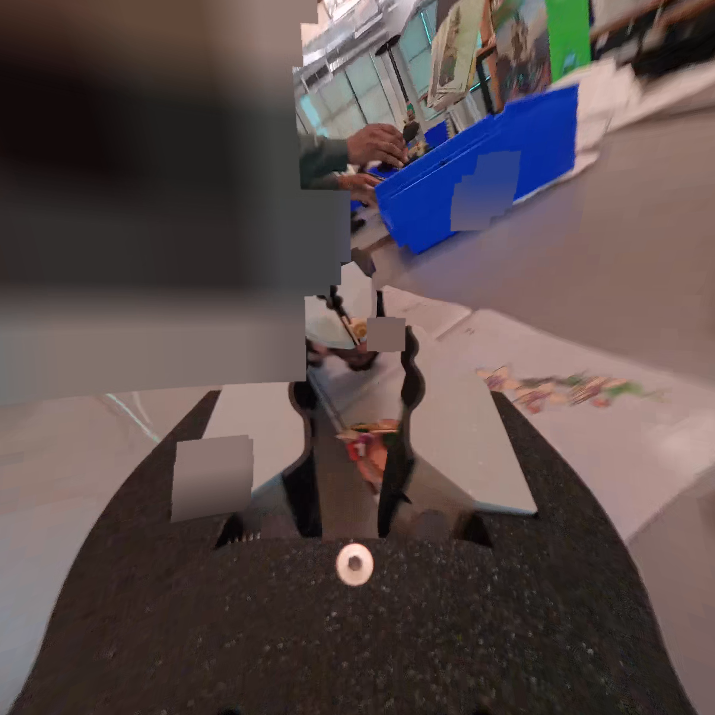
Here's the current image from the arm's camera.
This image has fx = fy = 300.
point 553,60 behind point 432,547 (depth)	61.9cm
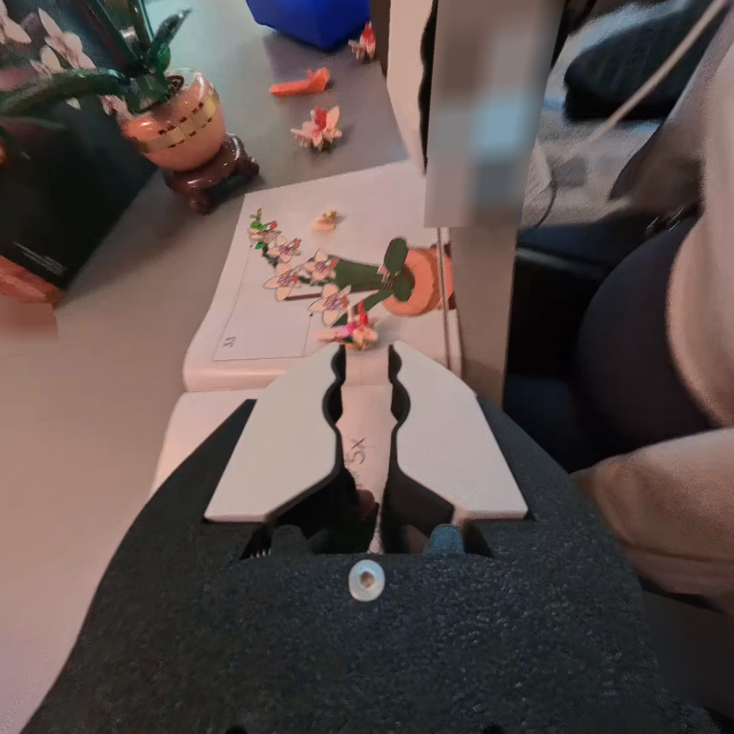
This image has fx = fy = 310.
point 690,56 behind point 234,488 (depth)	20.9cm
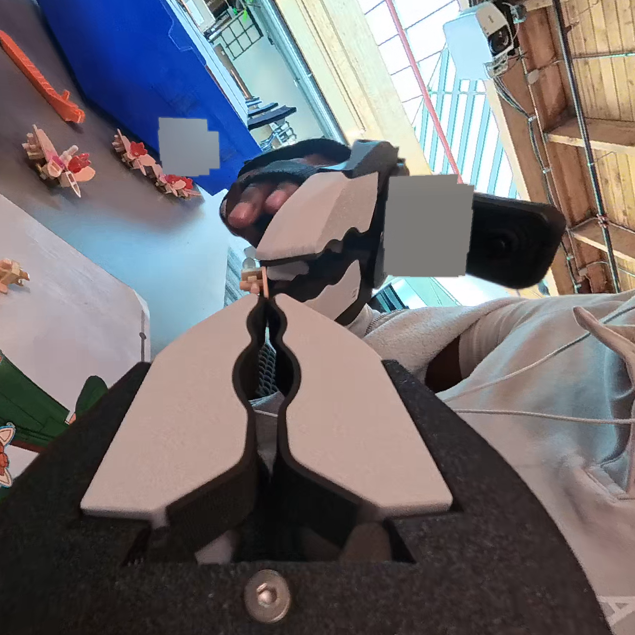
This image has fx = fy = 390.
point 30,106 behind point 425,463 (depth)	18.0cm
